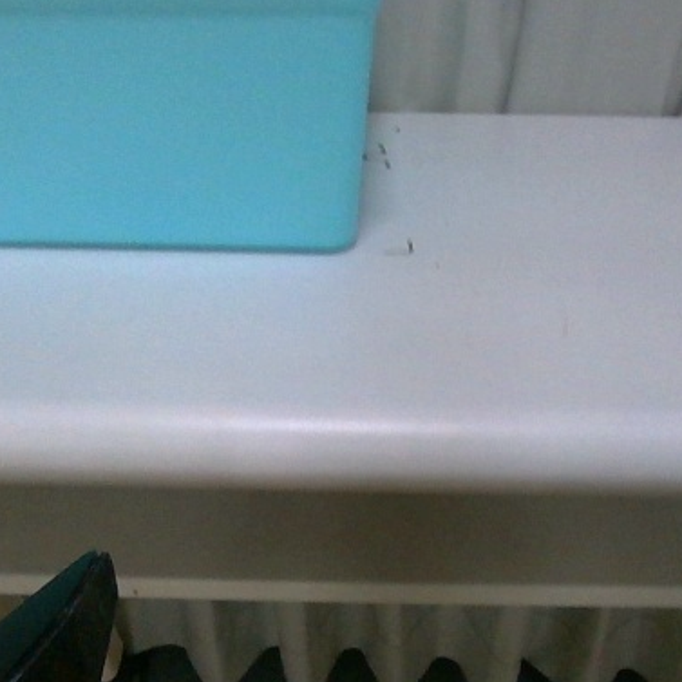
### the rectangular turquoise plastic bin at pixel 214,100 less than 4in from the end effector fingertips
no

